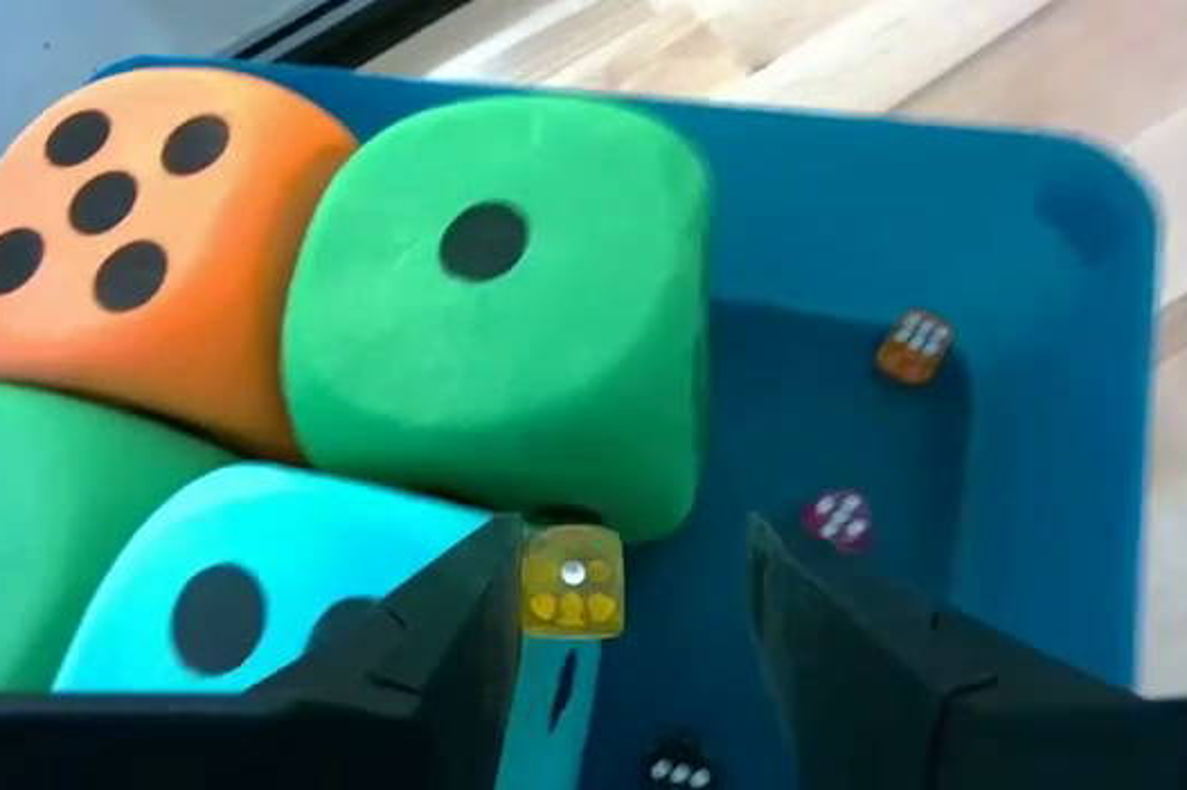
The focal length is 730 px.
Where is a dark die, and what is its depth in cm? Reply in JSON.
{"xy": [681, 773], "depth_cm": 17.0}
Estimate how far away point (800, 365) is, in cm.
20.2
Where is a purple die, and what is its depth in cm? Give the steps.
Location: (836, 523)
Endpoints: (802, 521), (870, 521)
Apparent size = 870 - 802 = 68 px
Actual size ≈ 1.5 cm
Depth = focal length × actual size / apparent size = 730 × 1.5 / 68 = 16.1 cm
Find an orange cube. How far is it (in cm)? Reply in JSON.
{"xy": [115, 226], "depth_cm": 15.2}
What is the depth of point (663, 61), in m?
0.249
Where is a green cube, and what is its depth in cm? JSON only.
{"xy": [498, 316], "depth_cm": 12.9}
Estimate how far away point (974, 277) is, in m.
0.172
